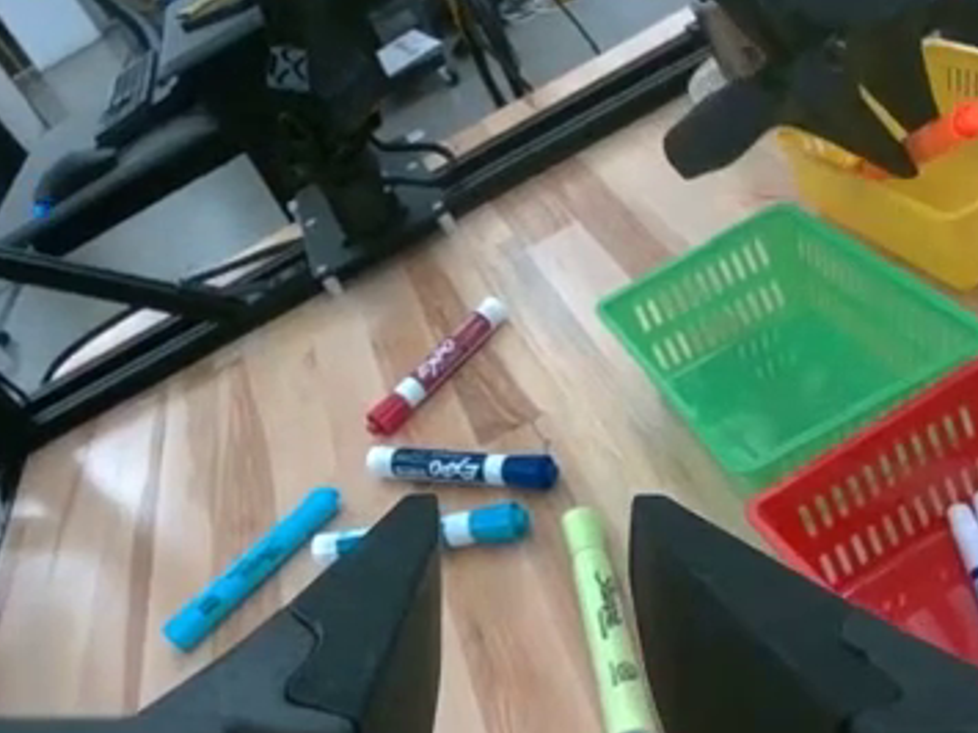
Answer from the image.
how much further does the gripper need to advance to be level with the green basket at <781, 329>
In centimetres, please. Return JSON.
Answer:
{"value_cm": 35.1}
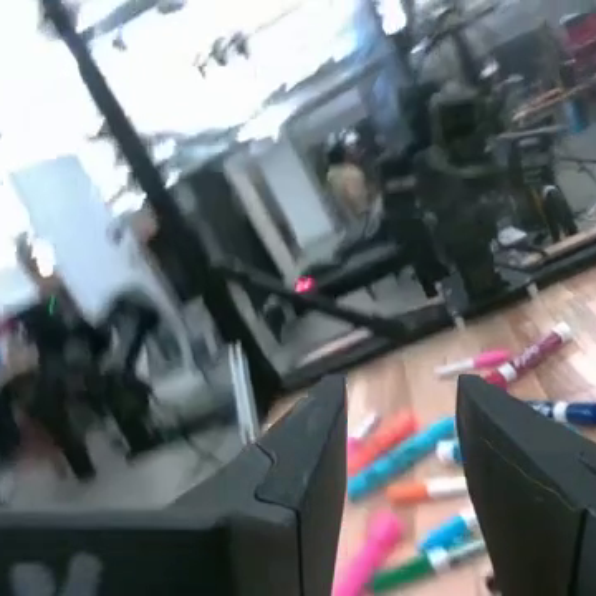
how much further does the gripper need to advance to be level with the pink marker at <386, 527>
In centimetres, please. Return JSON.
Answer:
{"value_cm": 22.5}
